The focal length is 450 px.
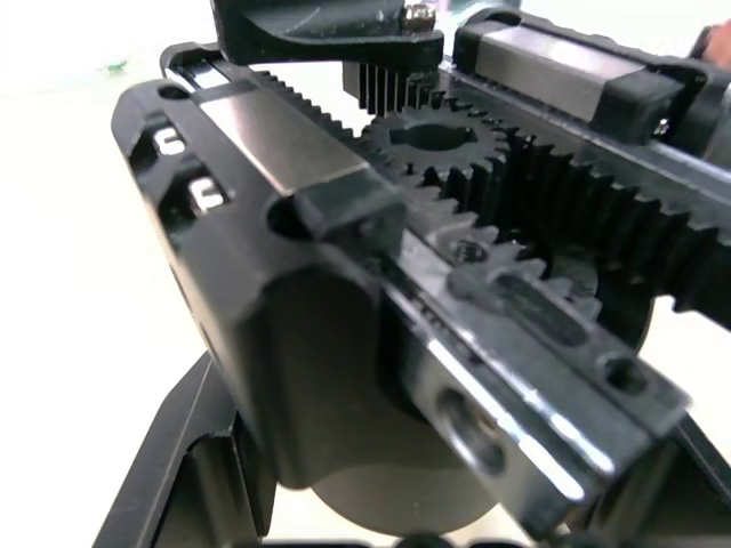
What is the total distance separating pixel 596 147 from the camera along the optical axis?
64 mm

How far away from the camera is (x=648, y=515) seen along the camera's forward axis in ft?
0.225

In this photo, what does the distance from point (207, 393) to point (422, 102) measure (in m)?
0.059

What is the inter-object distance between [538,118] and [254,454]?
0.067 metres

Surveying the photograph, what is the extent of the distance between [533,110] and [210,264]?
0.180ft

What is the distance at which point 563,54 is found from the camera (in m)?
0.069

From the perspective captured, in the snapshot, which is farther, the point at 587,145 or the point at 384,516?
the point at 384,516

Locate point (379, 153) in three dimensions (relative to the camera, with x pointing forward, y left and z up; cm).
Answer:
(6.4, -0.2, 1.7)

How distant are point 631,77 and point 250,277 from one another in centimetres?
6.1

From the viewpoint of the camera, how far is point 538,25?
0.244ft

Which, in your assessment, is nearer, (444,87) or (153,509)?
(153,509)

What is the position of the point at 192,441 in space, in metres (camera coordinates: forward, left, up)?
(0.060, 0.023, -0.023)

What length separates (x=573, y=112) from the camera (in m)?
0.068

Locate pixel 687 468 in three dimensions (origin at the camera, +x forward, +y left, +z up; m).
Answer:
(0.063, -0.046, -0.028)

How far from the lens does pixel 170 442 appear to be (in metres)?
0.061

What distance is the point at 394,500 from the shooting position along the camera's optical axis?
0.266ft

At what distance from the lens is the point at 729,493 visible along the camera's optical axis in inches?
2.42

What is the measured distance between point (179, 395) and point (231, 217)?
3.2 centimetres

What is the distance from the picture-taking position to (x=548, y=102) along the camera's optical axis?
0.070 meters

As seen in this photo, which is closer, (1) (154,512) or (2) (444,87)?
(1) (154,512)

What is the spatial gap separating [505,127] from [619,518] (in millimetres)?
65
